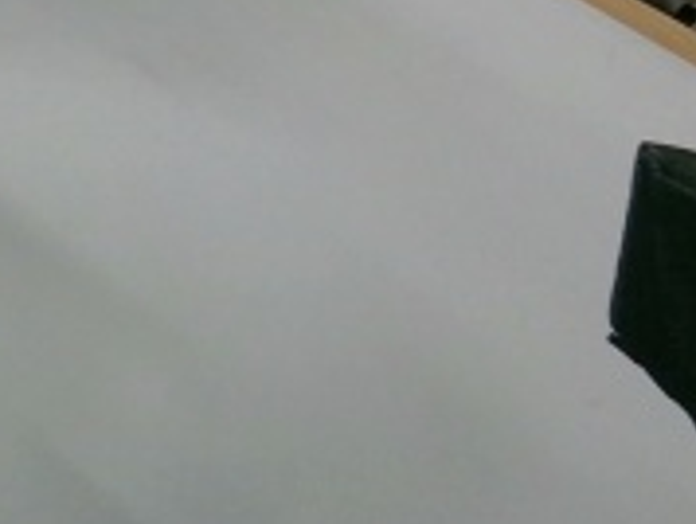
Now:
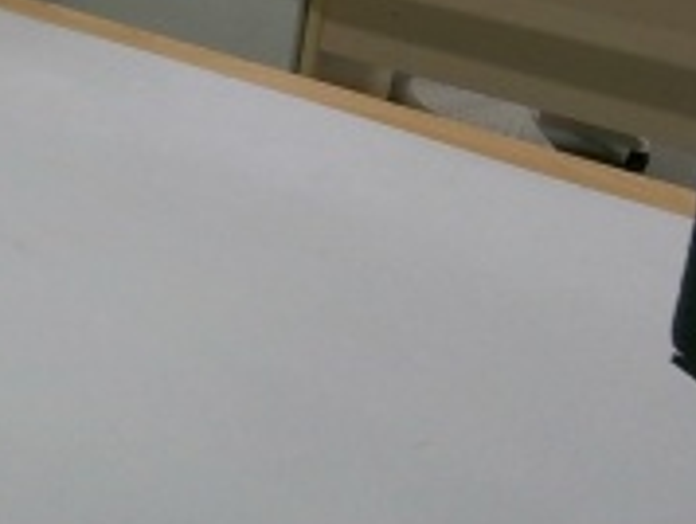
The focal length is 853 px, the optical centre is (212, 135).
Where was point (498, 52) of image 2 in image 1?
out of view
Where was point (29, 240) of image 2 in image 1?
[158, 62]
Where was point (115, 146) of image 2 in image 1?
out of view
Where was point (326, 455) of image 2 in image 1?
[495, 404]
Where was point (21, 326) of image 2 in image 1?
[157, 179]
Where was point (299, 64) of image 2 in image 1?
out of view
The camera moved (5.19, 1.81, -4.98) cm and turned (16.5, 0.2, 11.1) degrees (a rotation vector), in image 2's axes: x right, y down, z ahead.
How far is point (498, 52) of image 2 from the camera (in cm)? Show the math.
Match in image 1: out of view, so can't triangulate
Depth by eye ≈ 144.6 cm
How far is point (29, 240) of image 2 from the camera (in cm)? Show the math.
Match in image 1: (158, 62)
Lens distortion: small
With the camera's turn undone = (158, 62) rotated by (-16.5, -0.2, -11.1) degrees = (165, 321)
Shift in x = 165 - 29 = 136 px
Pixels from centre = 165 - 212 = -47 px
Depth = (focal length × move right - pixels from centre × move ahead) / shift = (853 × 5.19 - (-47) × (-4.98)) / 136 = (4427.07 - 234.06) / 136 = 4193.01 / 136 = 30.8 cm
